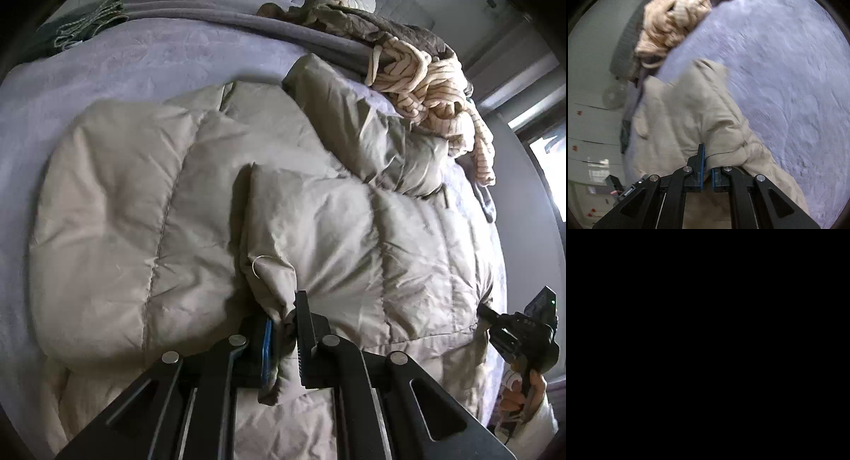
Prompt: how far is it the cream striped knit garment at (436, 88) to pixel (254, 65)
Report lengths in cm. Leave out the unit.
Response: 41.2

Prompt: Estimate the distance that separates pixel (262, 73) and pixel (397, 97). Report lengths in cm. Leave out the unit.
Response: 35.6

Prompt: Checking: how far is the cream striped knit garment at (436, 88) from my camera right now, in cm? Leave out the unit.
Response: 31.6

Prompt: What's the depth of pixel (262, 73) in this frame, in cm? Leave out the unit.
Response: 22.3

Prompt: Along the viewing direction, how far away is the large beige puffer jacket at (318, 219), in cm? Leave out the unit.
Response: 13.0

Prompt: Give me the difference in range between pixel (397, 97) and pixel (218, 315), the first being farther. Report lengths in cm. Leave out the unit.
Response: 28.7

Prompt: What's the z-distance of pixel (254, 65) from the camera, in cm? Leave out the unit.
Response: 22.2

Prompt: Check: pixel (325, 304) nearer than 5 centimeters to camera?
Response: No

